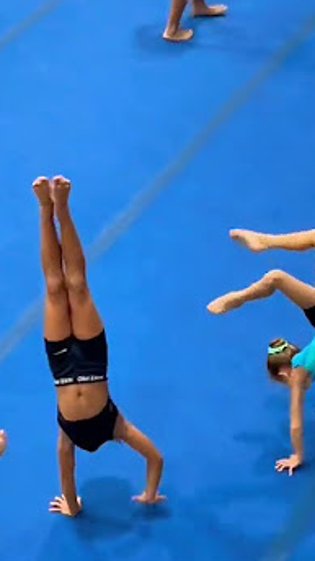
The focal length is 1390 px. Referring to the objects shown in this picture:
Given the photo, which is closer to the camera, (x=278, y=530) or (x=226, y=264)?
(x=278, y=530)

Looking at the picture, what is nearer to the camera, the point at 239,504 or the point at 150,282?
the point at 239,504

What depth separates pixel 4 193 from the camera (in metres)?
8.00

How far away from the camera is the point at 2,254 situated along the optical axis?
7.50 meters

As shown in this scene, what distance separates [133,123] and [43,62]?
1.04m

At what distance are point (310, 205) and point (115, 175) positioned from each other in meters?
1.18

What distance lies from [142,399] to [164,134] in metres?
2.37

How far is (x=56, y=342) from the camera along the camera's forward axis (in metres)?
5.48

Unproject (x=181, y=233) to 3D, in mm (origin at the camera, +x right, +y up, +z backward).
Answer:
(132, 256, -7530)

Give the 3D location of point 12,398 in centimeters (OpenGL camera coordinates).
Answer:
(-68, -55, -656)

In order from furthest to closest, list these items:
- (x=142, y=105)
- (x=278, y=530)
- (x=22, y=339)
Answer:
(x=142, y=105), (x=22, y=339), (x=278, y=530)

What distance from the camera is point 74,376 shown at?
544 centimetres

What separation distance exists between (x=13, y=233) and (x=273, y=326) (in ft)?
5.39

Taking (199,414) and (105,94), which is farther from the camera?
(105,94)

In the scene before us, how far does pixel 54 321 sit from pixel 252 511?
125cm

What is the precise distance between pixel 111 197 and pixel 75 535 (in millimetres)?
2517

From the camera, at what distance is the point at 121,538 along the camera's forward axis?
5.87 m

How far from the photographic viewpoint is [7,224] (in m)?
7.74

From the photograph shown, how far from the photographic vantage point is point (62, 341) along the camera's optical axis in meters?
5.47

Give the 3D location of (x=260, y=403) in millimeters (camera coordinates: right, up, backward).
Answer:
(475, -564, -6454)

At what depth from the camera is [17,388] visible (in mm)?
6620

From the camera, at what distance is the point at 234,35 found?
937cm

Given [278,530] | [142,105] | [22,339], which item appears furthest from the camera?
[142,105]
